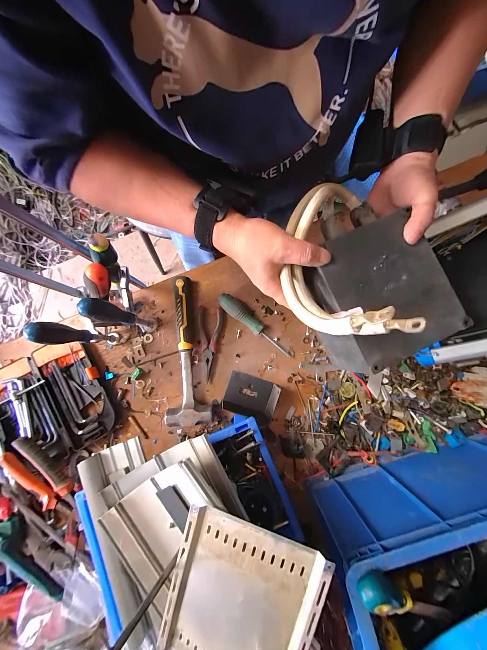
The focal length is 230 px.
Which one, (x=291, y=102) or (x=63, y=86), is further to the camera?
(x=291, y=102)

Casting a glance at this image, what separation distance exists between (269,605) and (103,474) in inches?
10.63

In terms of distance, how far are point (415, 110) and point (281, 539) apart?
50.5 cm

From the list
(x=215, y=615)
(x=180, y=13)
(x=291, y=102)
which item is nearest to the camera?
(x=180, y=13)

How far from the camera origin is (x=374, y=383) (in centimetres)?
45.9

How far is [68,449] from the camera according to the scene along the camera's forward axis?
1.429 feet

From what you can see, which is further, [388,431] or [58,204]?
[58,204]

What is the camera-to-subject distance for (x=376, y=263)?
25.2 cm

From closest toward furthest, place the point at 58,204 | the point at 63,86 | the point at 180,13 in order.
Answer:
the point at 180,13 → the point at 63,86 → the point at 58,204

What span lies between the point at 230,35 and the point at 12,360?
0.617 meters

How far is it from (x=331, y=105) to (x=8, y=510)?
30.16 inches

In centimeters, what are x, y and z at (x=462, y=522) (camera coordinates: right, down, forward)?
(27.8, 25.2, 29.1)

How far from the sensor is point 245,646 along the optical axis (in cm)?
26.2

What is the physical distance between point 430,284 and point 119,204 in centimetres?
34.6

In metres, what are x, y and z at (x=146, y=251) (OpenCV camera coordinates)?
(-0.486, -0.370, 1.150)

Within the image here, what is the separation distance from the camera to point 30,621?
0.388m

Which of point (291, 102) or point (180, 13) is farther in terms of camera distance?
point (291, 102)

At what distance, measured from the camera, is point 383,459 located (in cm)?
44.4

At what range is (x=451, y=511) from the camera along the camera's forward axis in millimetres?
319

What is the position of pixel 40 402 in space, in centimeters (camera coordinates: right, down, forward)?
(-38.8, 14.8, 43.8)

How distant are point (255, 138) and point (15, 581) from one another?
771 mm

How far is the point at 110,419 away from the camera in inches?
17.51

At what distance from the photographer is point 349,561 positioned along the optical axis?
0.924ft
